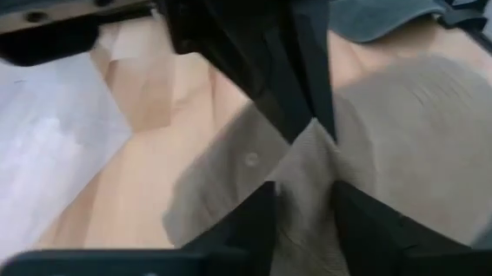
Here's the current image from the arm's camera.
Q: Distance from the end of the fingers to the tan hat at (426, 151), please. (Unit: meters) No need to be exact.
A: 0.07 metres.
